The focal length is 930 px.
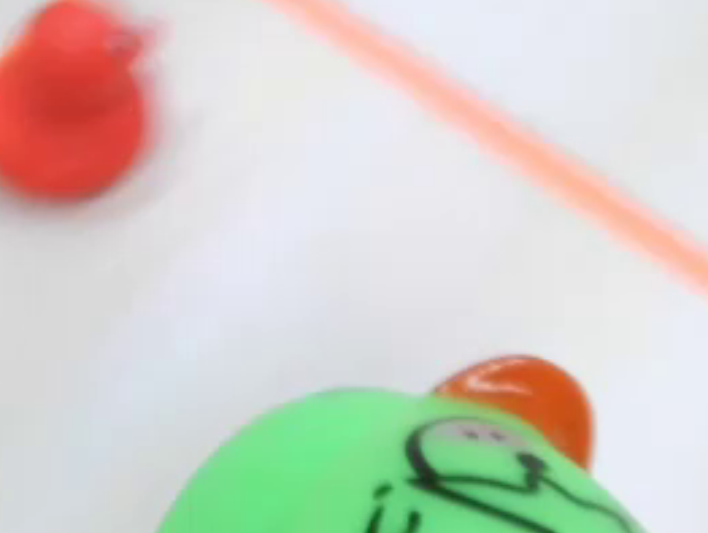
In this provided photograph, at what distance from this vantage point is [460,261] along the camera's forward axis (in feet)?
0.953

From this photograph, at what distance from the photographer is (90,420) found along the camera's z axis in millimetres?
255

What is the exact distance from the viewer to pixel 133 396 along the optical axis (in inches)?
10.23

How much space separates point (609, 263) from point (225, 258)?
114mm

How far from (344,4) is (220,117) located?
0.059 meters

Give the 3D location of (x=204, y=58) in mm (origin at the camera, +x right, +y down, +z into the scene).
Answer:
(-49, -68, 313)

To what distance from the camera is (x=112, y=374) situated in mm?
262

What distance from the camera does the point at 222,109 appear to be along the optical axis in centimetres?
30.5

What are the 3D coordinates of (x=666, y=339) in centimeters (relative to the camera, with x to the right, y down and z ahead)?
(8.7, 2.1, 27.9)

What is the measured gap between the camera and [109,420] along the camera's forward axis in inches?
10.07

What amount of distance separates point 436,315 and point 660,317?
63 millimetres

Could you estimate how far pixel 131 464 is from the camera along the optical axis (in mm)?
250

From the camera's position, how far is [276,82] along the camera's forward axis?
0.312m

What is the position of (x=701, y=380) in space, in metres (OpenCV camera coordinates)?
(0.095, 0.032, 0.272)

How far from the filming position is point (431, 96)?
12.41 inches
